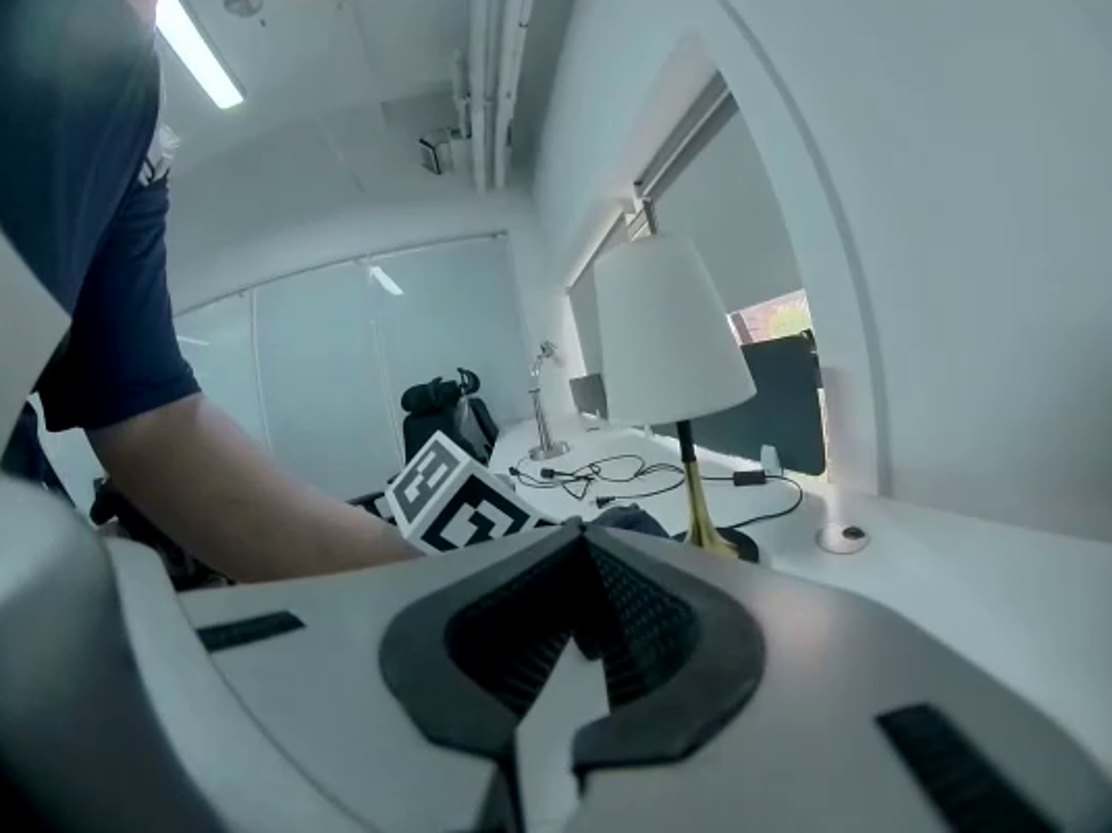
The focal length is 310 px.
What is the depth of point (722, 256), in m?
0.933
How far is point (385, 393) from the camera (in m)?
2.182
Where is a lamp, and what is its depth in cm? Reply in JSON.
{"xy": [668, 335], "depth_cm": 27.0}
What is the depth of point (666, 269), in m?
0.273
